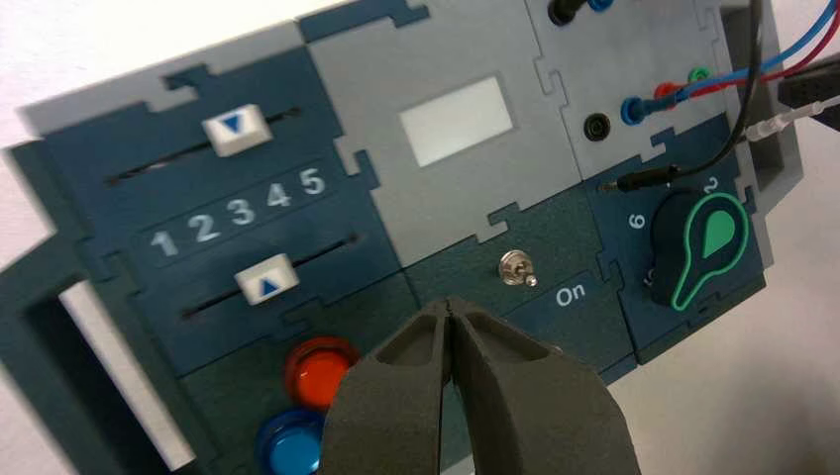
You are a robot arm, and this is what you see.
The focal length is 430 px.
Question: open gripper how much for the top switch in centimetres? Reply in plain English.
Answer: Around 1.7 cm across.

